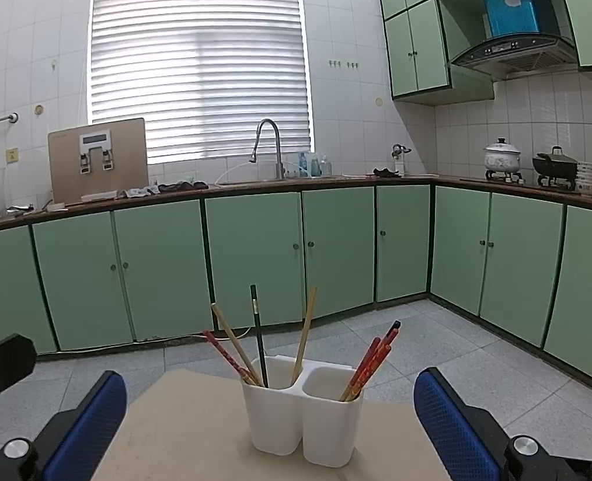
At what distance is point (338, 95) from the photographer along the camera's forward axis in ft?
7.732

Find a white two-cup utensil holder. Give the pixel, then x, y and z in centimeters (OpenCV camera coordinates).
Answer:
(301, 417), at (0.9, 21.0, 39.3)

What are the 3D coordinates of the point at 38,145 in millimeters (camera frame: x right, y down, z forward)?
(-1543, -621, 1715)

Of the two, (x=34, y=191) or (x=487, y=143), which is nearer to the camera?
(x=34, y=191)

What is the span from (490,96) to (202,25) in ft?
6.390

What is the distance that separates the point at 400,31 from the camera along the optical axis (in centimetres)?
220.7

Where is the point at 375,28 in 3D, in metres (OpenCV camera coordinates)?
(0.631, -1.625, 2.360)

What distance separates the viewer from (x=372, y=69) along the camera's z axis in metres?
2.408

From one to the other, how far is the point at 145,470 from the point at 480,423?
0.465 meters

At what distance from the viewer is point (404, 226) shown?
206.7 cm

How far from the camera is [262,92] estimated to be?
218.1 centimetres

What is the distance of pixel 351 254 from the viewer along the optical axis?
1.947 meters

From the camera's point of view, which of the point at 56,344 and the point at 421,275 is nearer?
the point at 56,344

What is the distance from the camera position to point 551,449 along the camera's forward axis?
32.61 inches

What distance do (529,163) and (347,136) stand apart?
125.8 cm

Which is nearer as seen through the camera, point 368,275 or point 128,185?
point 128,185

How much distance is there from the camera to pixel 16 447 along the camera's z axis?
0.057m

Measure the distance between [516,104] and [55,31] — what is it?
9.714 feet
